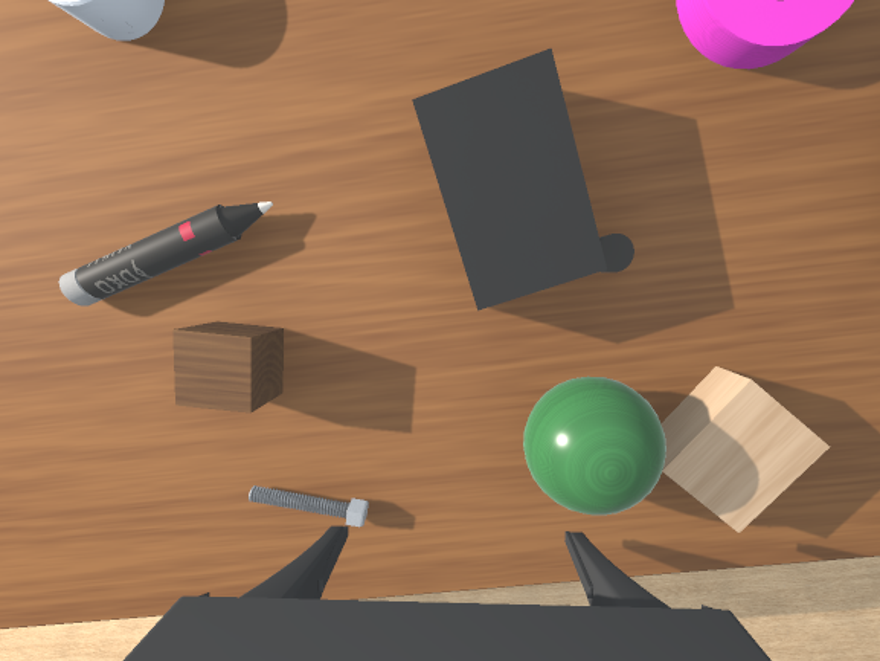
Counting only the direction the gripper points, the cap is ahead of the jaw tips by 4 cm.
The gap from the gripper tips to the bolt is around 9 cm.
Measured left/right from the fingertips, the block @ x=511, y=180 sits 2 cm right.
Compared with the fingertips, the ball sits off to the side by 5 cm right.
